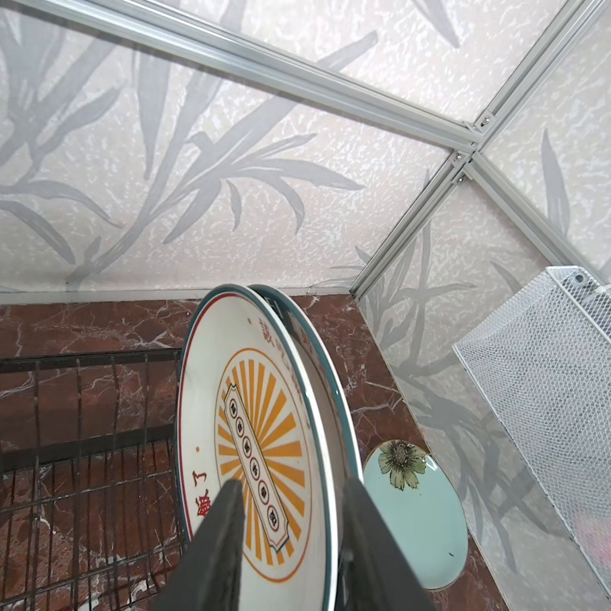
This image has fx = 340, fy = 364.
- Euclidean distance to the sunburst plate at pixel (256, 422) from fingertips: 0.121 metres
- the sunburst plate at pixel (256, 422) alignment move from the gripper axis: left: 0.023 metres, down: 0.069 metres
